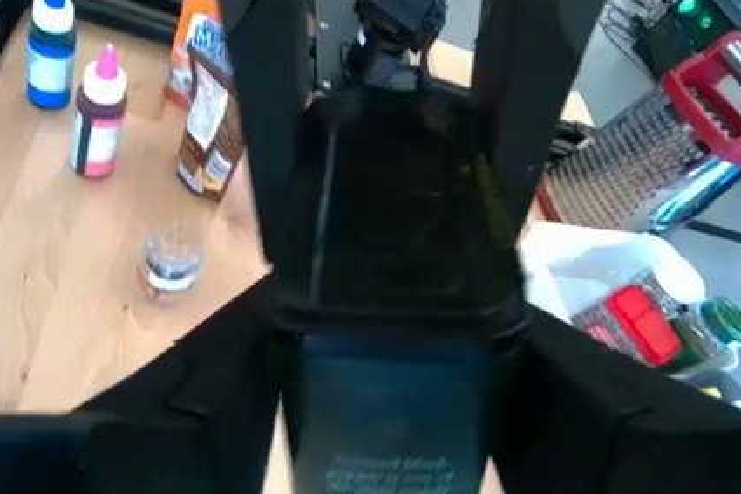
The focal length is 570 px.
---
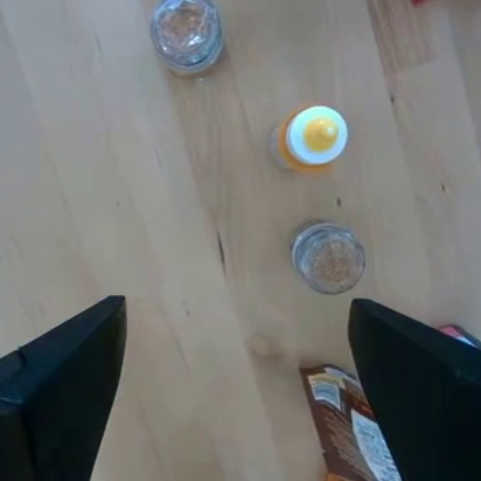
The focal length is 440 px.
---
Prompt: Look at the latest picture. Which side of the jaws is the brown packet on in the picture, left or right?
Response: Right.

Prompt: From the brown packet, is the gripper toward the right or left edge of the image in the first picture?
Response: Right.

